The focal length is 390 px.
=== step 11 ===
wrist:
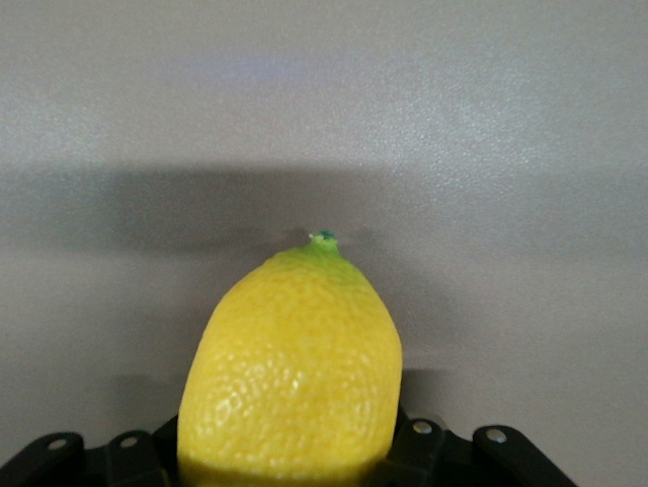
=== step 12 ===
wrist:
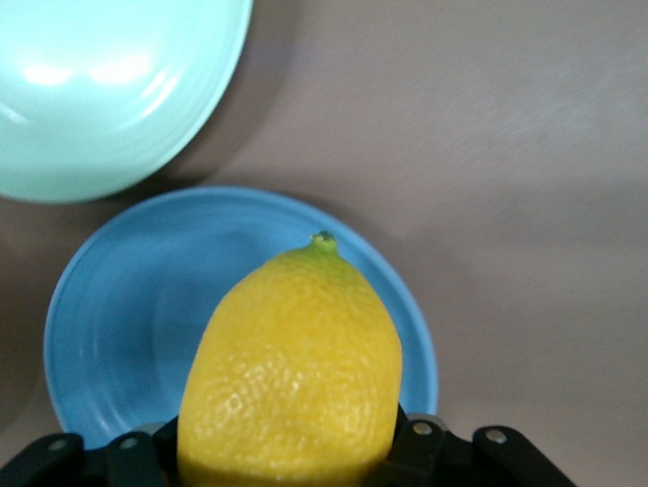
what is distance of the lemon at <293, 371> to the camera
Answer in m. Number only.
0.095

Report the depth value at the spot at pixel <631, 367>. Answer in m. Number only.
0.196

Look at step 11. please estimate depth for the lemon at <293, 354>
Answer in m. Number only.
0.093

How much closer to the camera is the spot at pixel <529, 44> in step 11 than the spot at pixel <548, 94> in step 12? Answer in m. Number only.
0.048

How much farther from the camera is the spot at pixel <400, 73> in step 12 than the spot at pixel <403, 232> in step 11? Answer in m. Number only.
0.040

